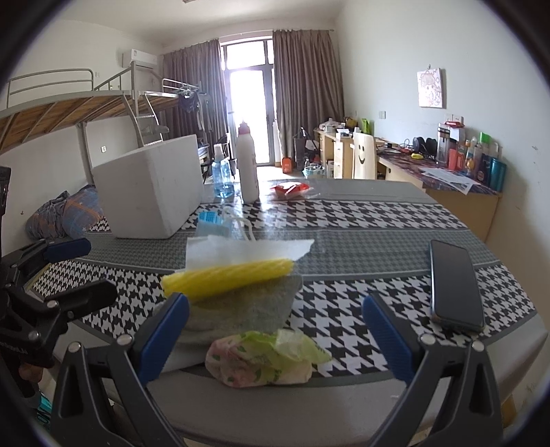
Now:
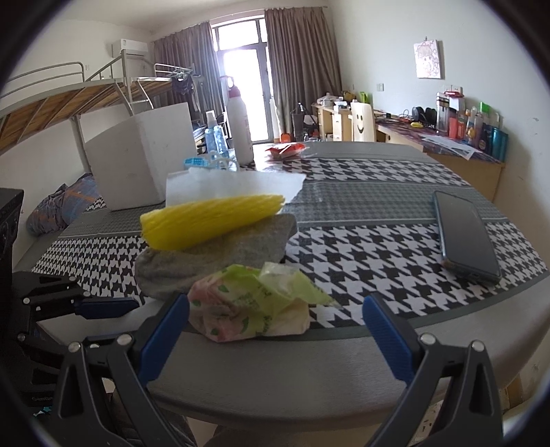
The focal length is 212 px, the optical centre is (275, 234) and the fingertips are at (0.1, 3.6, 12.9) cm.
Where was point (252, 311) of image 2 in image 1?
[266, 367]
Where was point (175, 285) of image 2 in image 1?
[195, 337]
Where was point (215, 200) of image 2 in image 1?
[232, 267]
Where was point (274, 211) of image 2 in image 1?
[284, 274]
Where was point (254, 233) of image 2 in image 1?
[266, 294]
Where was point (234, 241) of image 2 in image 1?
[248, 301]
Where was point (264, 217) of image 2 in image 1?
[274, 277]
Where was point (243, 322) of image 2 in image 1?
[256, 373]
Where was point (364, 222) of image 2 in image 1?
[363, 276]
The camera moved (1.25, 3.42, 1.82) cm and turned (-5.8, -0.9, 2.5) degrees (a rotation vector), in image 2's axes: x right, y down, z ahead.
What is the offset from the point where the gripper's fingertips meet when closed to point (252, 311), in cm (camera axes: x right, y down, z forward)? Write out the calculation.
Match in image 1: (266, 367)
Lens distortion: too large to triangulate
Depth by eye ≈ 11.7 cm
Right of the camera ≈ -1.3 cm
Down from the camera ≈ 4.5 cm
Offset = (right, down, depth) - fingertips = (-1.3, 4.5, 11.7) - (0.1, 3.6, 12.9) = (-1.4, 0.9, -1.2) cm
Is that point where the fingertips would close? yes
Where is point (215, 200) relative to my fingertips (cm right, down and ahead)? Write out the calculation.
Match in image 1: (232, 267)
Lens distortion: small
Corrected for the turn = (232, 267) rotated by (5.8, 0.9, -2.5) degrees = (237, 247)
Parallax in y = 247 - 200 = 47 px
Pixels from centre = 247 - 234 = 13 px
Depth = (focal length × move down - pixels from centre × move ahead) / parallax = (212 × 3.42 - 13 × 1.82) / 47 = (725.04 - 23.66) / 47 = 701.38 / 47 = 14.9 cm
Right of the camera ≈ -4.4 cm
Down from the camera ≈ -2.5 cm
Offset = (right, down, depth) - fingertips = (-4.4, -2.5, 14.9) - (0.1, 3.6, 12.9) = (-4.5, -6.1, 2.0) cm
Is that point where the fingertips would close? no
